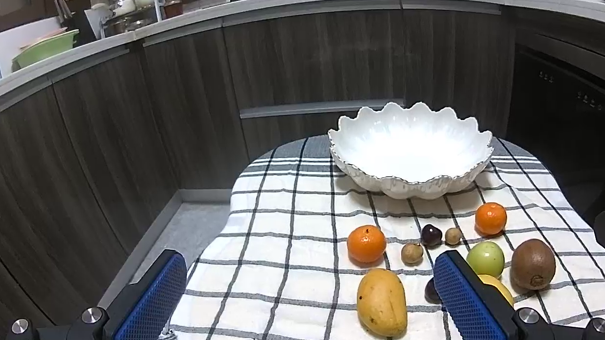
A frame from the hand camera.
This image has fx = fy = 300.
Q1. Where, right or left, would the white scalloped bowl at pixel (x=410, y=153) be in a left-right mirrored copy of the picture?
A1. left

Q2. Suppose you stand behind the camera facing the same way. Which shoulder, left or right, is the white scalloped bowl at pixel (x=410, y=153) closer to?
A2. right

